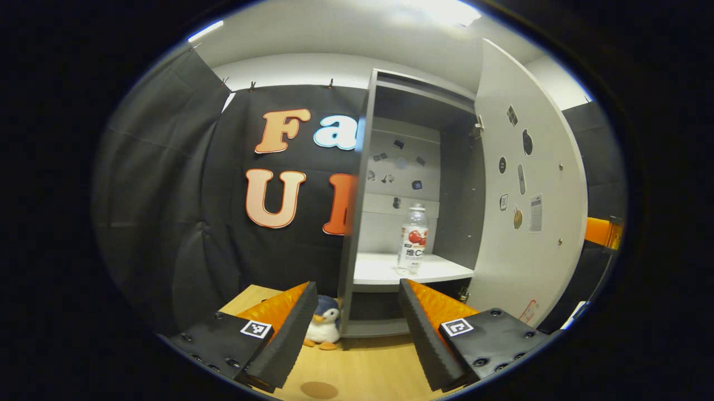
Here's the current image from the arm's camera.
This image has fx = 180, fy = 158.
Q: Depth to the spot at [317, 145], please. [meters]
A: Approximately 0.808 meters
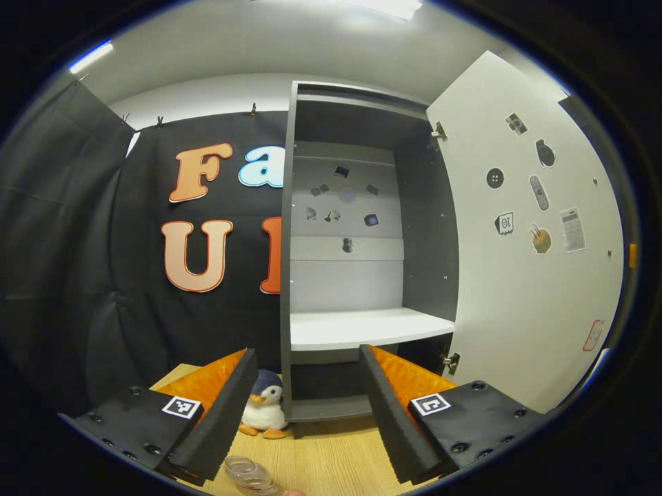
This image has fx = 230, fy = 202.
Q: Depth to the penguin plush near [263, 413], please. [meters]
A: Approximately 0.349 meters
